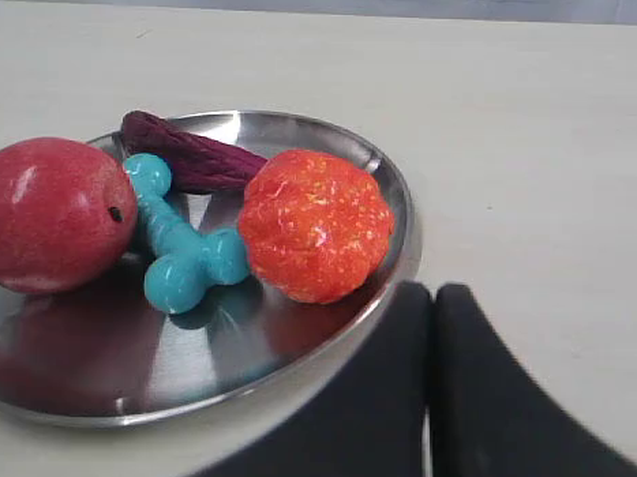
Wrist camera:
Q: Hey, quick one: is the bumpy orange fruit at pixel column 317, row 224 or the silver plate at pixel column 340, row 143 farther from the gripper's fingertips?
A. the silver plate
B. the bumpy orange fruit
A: A. the silver plate
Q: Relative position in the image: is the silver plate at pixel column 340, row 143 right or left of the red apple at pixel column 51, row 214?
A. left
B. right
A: B. right
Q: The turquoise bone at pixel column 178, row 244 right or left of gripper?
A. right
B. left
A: B. left
